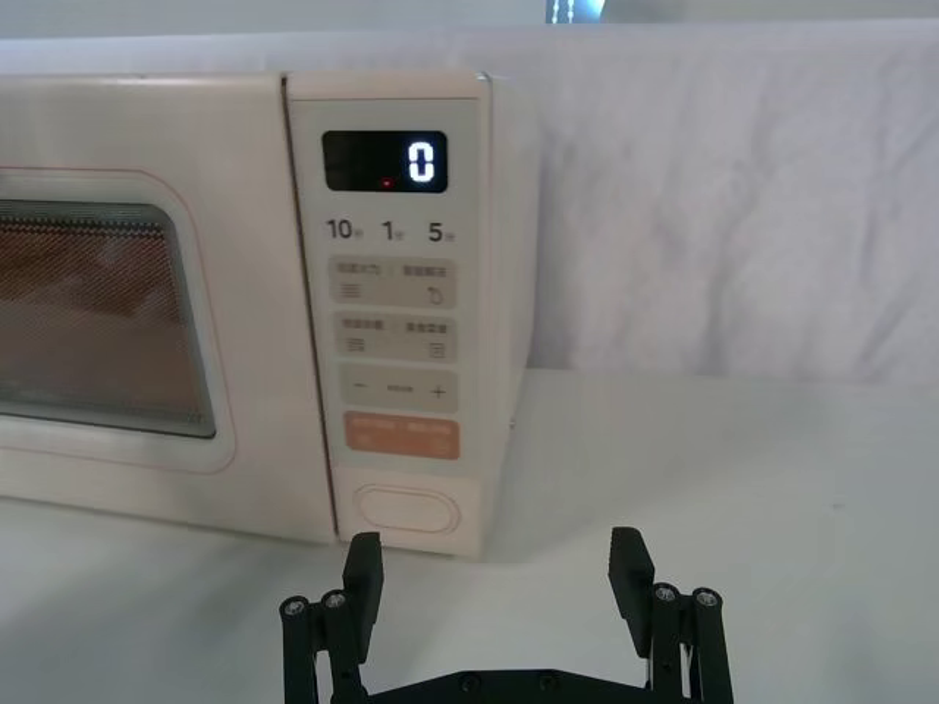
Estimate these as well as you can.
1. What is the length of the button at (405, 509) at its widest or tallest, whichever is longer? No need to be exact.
0.05 m
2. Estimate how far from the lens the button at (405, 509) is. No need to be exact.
0.31 m
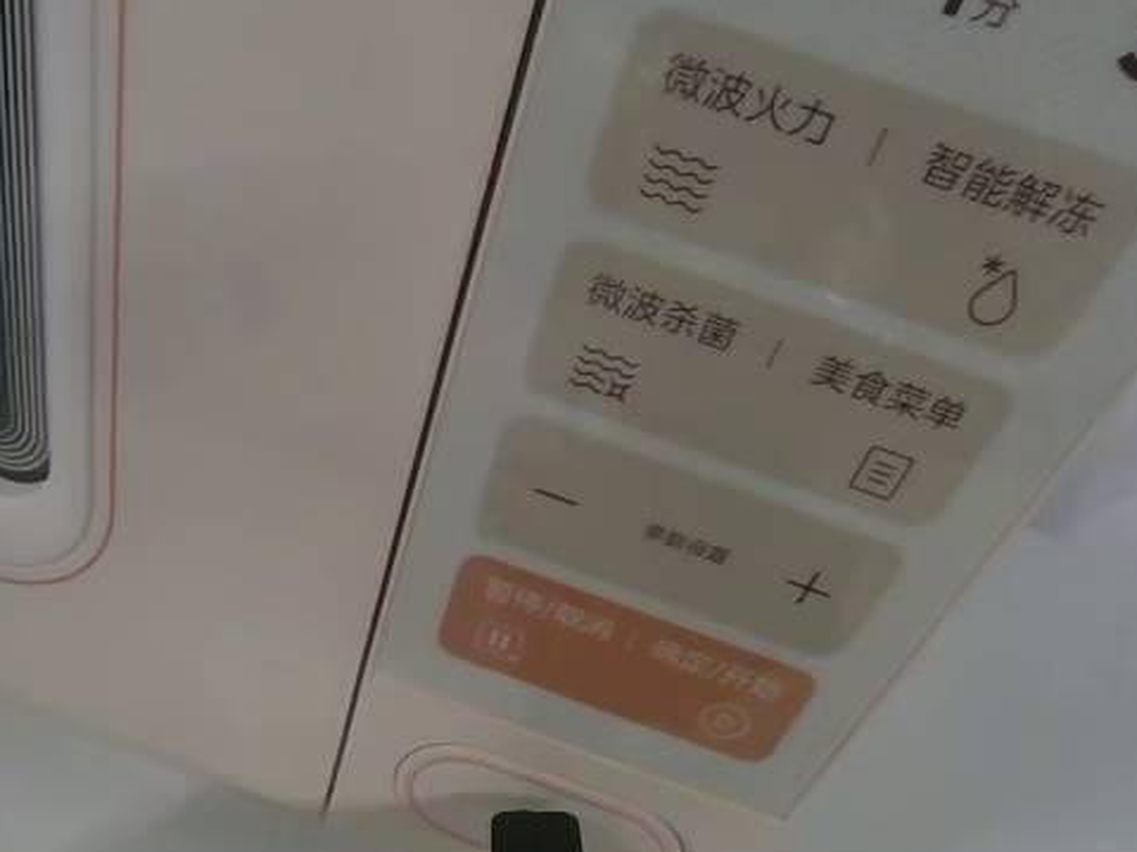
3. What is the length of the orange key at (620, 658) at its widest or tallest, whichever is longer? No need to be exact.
0.06 m
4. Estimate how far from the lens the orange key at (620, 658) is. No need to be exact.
0.15 m
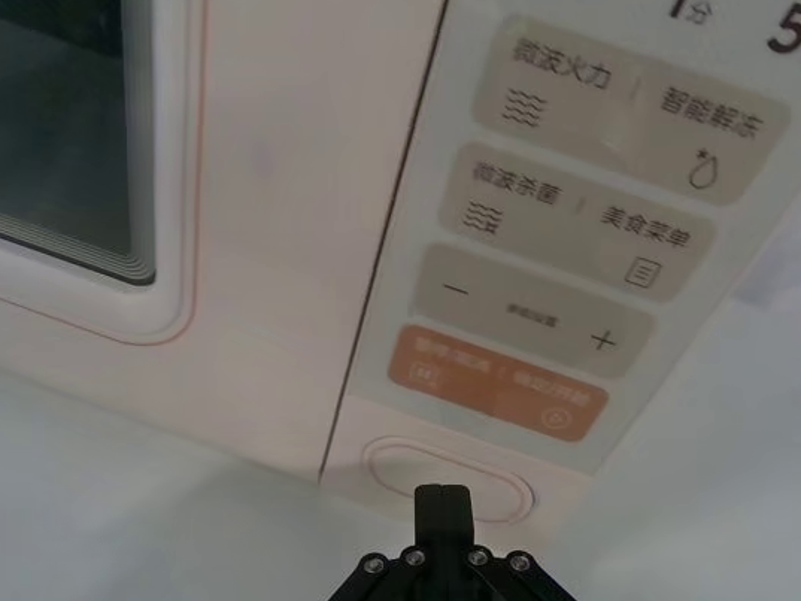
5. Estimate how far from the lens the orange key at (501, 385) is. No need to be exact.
0.16 m
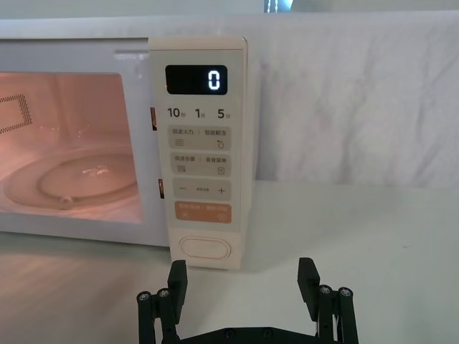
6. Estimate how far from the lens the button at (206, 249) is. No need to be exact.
0.31 m
